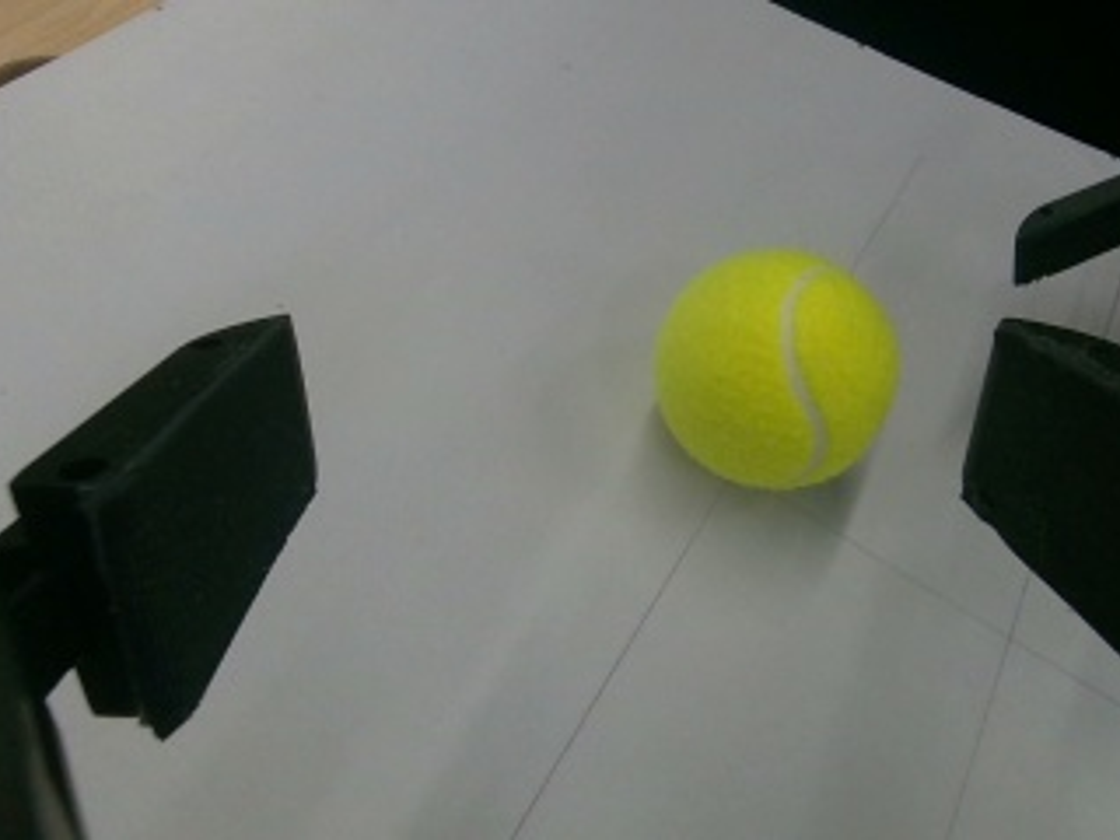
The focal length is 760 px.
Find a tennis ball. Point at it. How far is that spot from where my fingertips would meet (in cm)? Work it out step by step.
Where the fingertips would meet: at (625, 387), depth ≈ 10.8 cm
Tennis ball: at (778, 351), depth ≈ 18.4 cm
Forward = object depth − fingertip depth = 18.4 − 10.8 = 7.6 cm
Right of the fingertips ≈ 4.1 cm
Down from the fingertips ≈ -1.2 cm
Distance = √(forward² + right² + down²) = √(7.6² + 4.1² + (-1.2)²) = 8.7 cm
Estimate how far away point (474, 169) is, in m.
0.29
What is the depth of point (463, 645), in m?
0.20
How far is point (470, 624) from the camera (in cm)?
20.0
